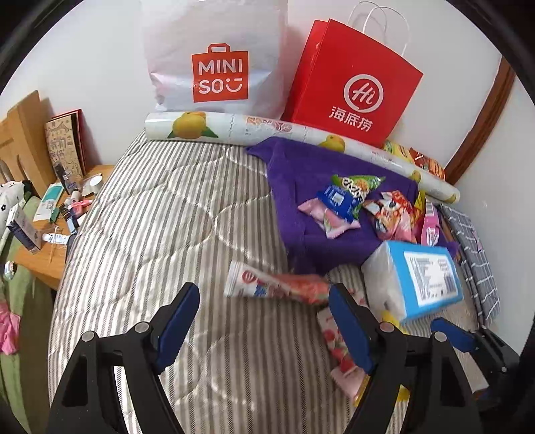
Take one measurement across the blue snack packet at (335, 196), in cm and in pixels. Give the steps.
Real span: about 4.5 cm
Endpoints: (325, 188), (353, 212)
Apparent span = sqrt((353 - 325)^2 + (212 - 188)^2) = 37 px
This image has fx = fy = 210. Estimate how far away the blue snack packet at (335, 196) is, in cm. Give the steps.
Distance = focal length * real span / apparent span = 210 * 4.5 / 37 = 25.5 cm
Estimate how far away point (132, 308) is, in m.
0.151
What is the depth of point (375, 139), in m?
0.372
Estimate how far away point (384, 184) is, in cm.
35.7
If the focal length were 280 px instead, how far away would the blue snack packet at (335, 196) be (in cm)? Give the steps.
Distance = focal length * real span / apparent span = 280 * 4.5 / 37 = 34.1 cm
